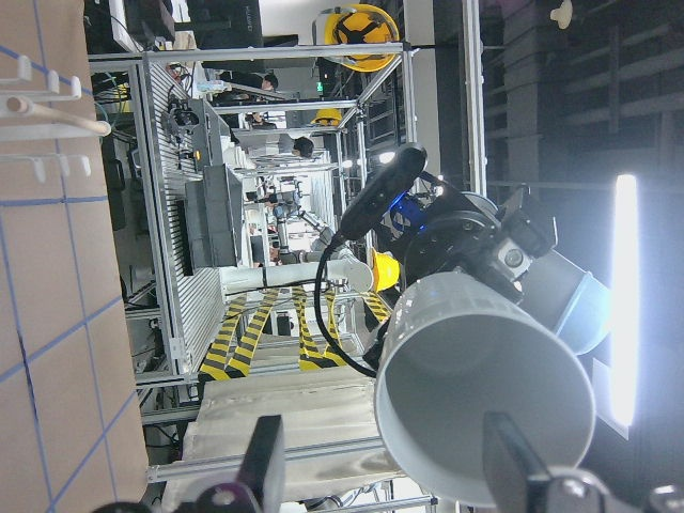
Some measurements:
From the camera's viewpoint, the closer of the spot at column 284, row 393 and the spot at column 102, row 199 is the spot at column 102, row 199.
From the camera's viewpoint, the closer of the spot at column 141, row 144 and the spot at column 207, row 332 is the spot at column 141, row 144.
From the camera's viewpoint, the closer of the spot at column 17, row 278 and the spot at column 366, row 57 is the spot at column 17, row 278.
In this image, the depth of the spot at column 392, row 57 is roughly 187 centimetres.
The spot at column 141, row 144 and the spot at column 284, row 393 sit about 130 centimetres from each other.
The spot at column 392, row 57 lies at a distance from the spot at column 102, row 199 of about 119 centimetres.
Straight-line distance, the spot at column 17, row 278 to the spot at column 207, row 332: 164 centimetres.
